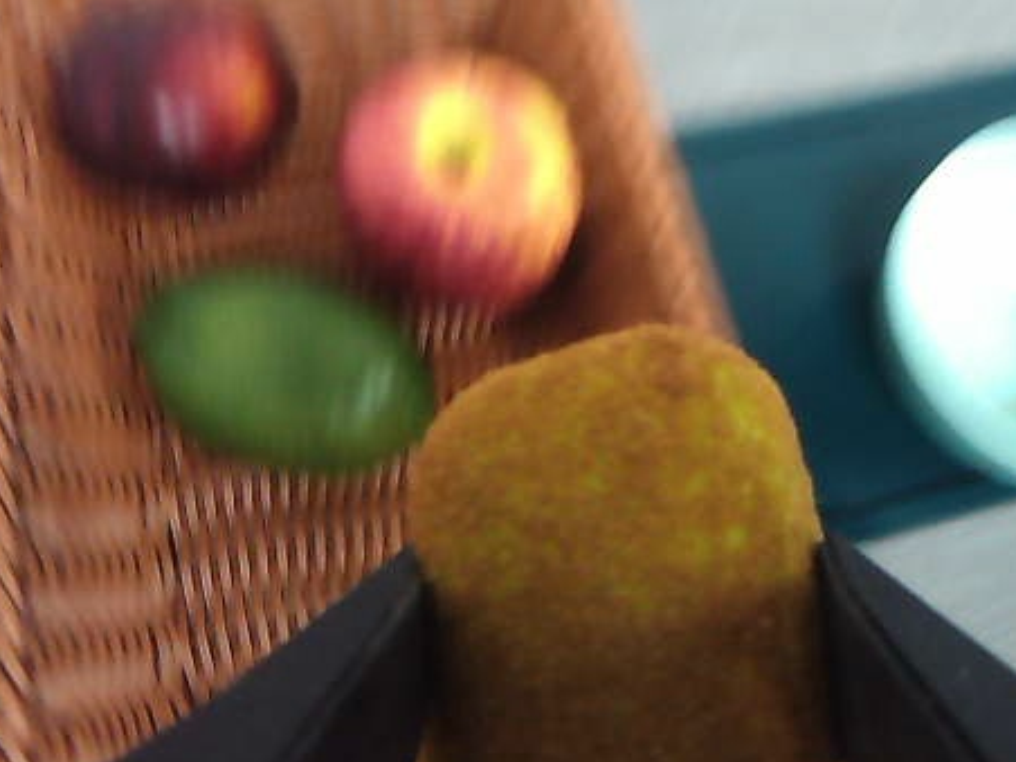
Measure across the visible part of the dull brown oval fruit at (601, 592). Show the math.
Actual span: about 4.0 cm
Edges: (435, 594), (815, 591)
Span in the image = sqrt((815 - 435)^2 + (594 - 591)^2) = 380 px
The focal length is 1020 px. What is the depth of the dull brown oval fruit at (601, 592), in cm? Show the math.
Distance = focal length * actual span / span in the image = 1020 * 4.0 / 380 = 10.7 cm
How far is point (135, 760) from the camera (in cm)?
7.8
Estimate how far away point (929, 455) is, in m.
0.346
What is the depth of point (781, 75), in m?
0.397
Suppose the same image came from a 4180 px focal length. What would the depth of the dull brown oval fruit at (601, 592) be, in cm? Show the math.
Distance = focal length * actual span / span in the image = 4180 * 4.0 / 380 = 44.0 cm
